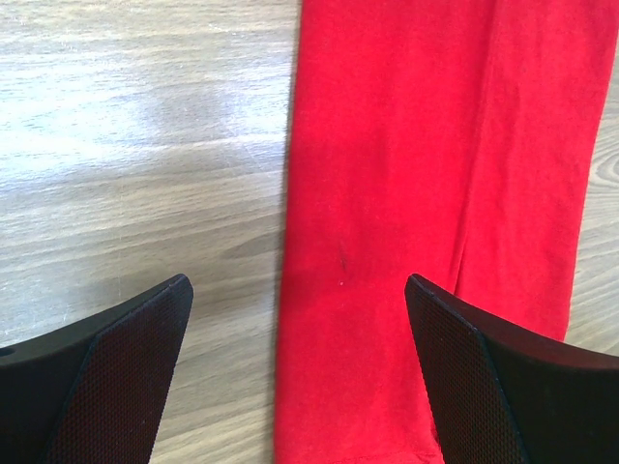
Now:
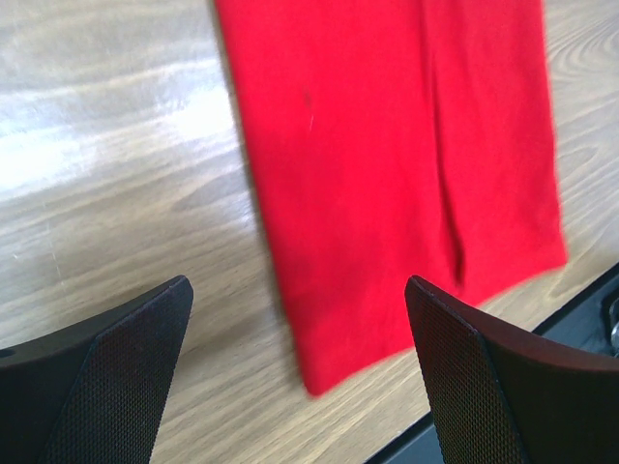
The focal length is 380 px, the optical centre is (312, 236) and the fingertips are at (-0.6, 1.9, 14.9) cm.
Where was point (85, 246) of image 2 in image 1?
[145, 275]
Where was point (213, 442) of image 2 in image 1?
[211, 460]
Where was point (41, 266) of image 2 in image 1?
[107, 287]
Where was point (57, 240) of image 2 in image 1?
[124, 267]
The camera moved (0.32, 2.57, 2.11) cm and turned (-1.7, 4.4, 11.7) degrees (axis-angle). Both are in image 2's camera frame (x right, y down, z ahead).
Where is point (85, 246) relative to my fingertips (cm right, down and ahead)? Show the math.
Match in image 1: (145, 275)
Lens distortion: small
Corrected for the turn = (145, 275) rotated by (1.7, -4.4, -11.7) degrees = (121, 302)
Shift in y = 302 - 246 = 56 px
Pixels from centre = 302 - 236 = 66 px
Depth = (focal length * move down - pixels from centre * move ahead) / shift = (380 * 2.57 - 66 * 2.11) / 56 = (976.6 - 139.26) / 56 = 837.34 / 56 = 15.0 cm
Right of the camera = (x - centre x) * depth / focal length = (85 - 312) * 15.0 / 380 = -9.0 cm
Down from the camera = (y - centre y) * depth / focal length = (246 - 236) * 15.0 / 380 = 0.4 cm
From the fingertips = (right, down, depth) - fingertips = (-9.0, 0.4, 15.0) - (-0.6, 1.9, 14.9) = (-8.4, -1.5, 0.1) cm
Between the fingers? no
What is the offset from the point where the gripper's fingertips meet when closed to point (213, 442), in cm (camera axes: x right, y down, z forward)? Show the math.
Match in image 1: (211, 460)
Lens distortion: small
Corrected for the turn = (211, 460) rotated by (1.7, -4.4, -11.7) degrees = (228, 468)
Shift in y = 468 - 442 = 26 px
Pixels from centre = 468 - 236 = 232 px
Depth = (focal length * move down - pixels from centre * move ahead) / shift = (380 * 2.57 - 232 * 2.11) / 26 = (976.6 - 489.52) / 26 = 487.08 / 26 = 18.7 cm
Right of the camera = (x - centre x) * depth / focal length = (213 - 312) * 18.7 / 380 = -4.9 cm
Down from the camera = (y - centre y) * depth / focal length = (442 - 236) * 18.7 / 380 = 10.1 cm
From the fingertips = (right, down, depth) - fingertips = (-4.9, 10.1, 18.7) - (-0.6, 1.9, 14.9) = (-4.3, 8.2, 3.8) cm
Between the fingers? no
